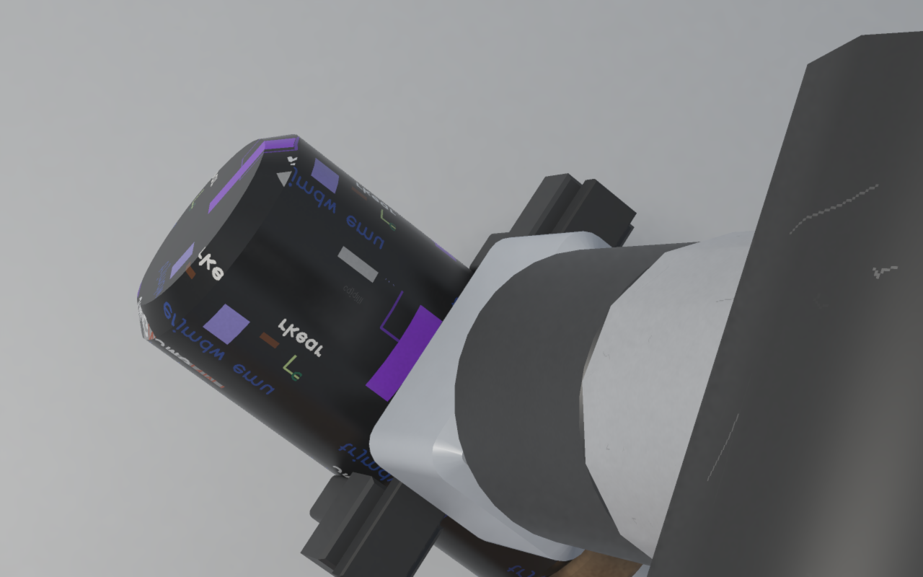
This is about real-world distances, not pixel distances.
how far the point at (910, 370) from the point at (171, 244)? About 268 mm
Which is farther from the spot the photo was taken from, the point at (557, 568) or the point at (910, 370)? The point at (557, 568)
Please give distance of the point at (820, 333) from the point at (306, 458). About 379 mm
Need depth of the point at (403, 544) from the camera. About 434 mm
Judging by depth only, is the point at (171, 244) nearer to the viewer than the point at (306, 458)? Yes
